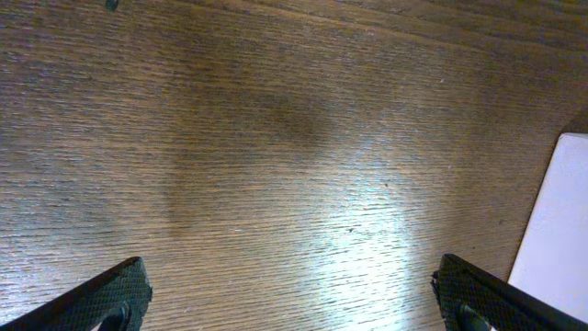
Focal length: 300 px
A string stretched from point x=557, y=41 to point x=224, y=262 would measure 180 millimeters.
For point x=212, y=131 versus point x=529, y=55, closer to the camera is point x=212, y=131.
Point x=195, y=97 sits 101 millimeters from the camera.
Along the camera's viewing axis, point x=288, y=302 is 138 millimeters out.
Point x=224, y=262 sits 122 millimeters from the camera.
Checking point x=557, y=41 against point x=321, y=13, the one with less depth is point x=321, y=13.
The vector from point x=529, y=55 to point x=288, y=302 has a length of 159 millimeters.
